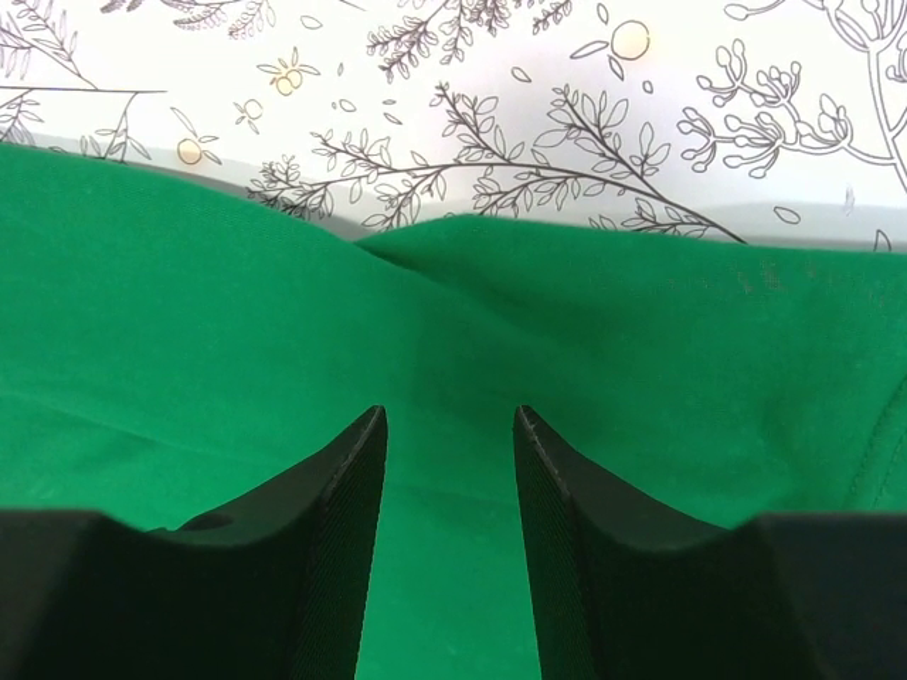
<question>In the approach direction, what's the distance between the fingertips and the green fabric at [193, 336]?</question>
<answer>Approx. 4.4 centimetres.</answer>
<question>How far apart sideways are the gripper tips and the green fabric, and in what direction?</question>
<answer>8.8 centimetres left, more or less.</answer>
